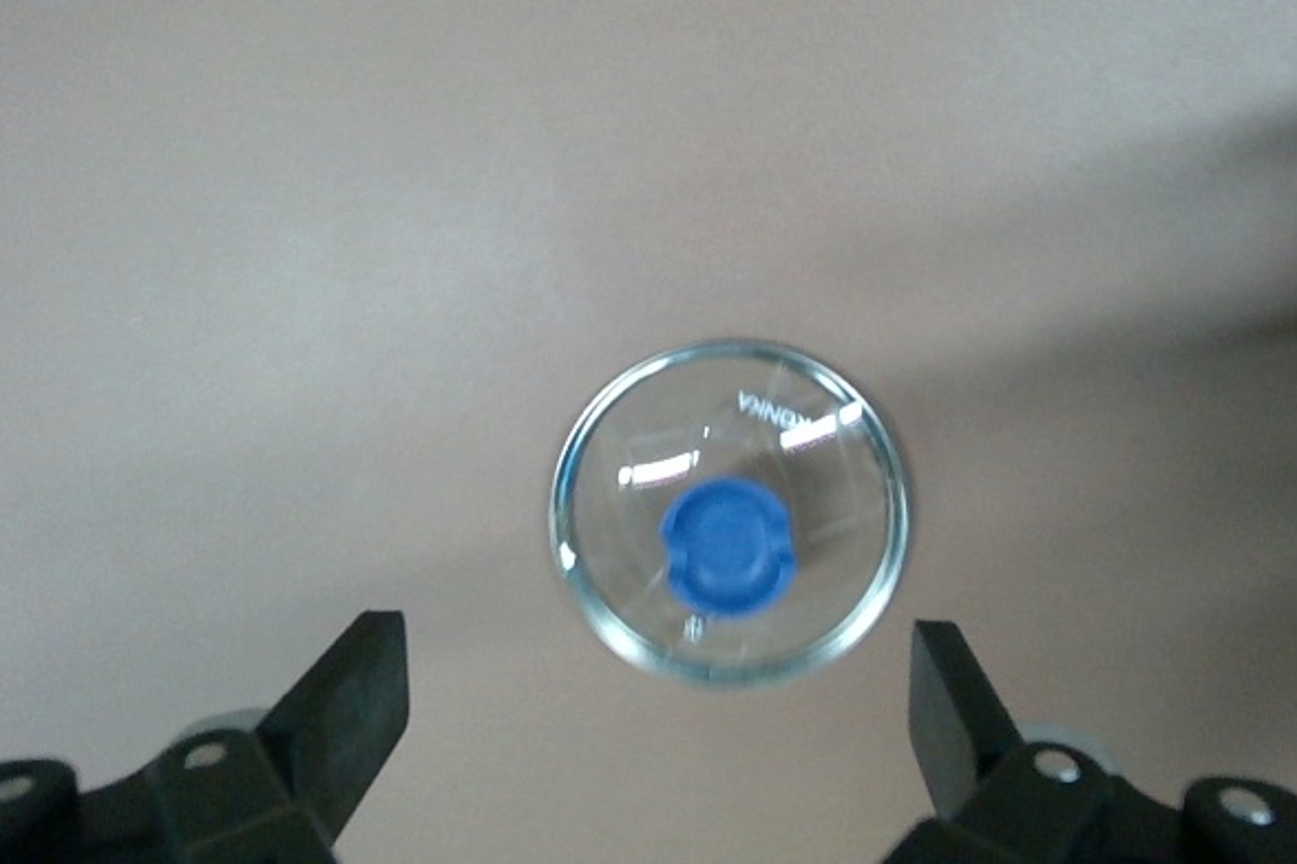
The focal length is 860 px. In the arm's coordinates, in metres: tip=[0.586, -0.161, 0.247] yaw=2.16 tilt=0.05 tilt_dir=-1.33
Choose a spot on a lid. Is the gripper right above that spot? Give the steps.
Lid: pixel (730, 513)
Spot straight below the gripper: (716, 435)
Offset right in the image ≈ 0.007 m
Offset up in the image ≈ -0.027 m
Image right, in the arm's axes = (cos(yaw), sin(yaw)) = (cos(2.16), sin(2.16)) = (-0.556, 0.831)
Image up, in the arm's axes = (-sin(yaw), cos(yaw)) = (-0.831, -0.556)
Move = offset right × image right + offset up × image up = 0.007 × (-0.556, 0.831) + (-0.027) × (-0.831, -0.556) = (0.019, 0.021) m
New position = tip + move = (0.586, -0.161) + (0.019, 0.021) = (0.605, -0.140) m
Distance to move = √(0.019² + 0.021²) = 0.028 m
Lined up (within 0.02 m)? 0.028 ≥ 0.02, so no
